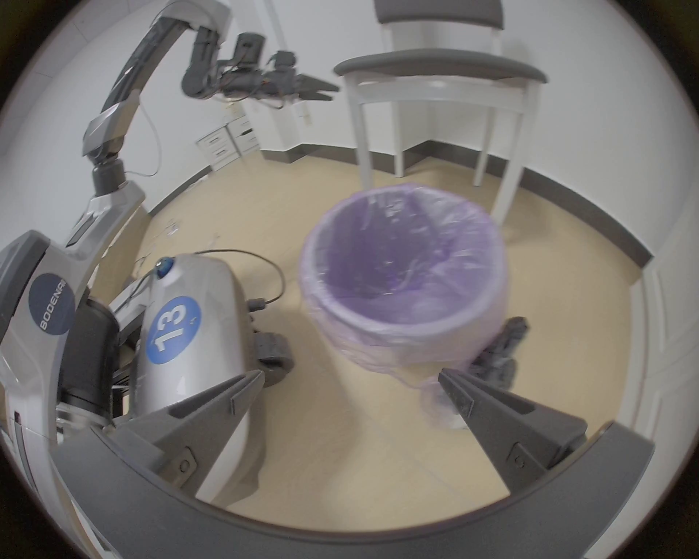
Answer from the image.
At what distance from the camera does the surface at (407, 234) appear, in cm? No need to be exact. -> About 28 centimetres.
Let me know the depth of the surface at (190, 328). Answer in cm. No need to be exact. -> 18 centimetres.
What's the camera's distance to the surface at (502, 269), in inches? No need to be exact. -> Estimated at 6 inches.
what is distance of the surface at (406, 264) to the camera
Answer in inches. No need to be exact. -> Roughly 12 inches.
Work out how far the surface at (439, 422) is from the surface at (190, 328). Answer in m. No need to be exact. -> ~0.41 metres
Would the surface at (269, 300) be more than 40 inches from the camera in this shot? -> no
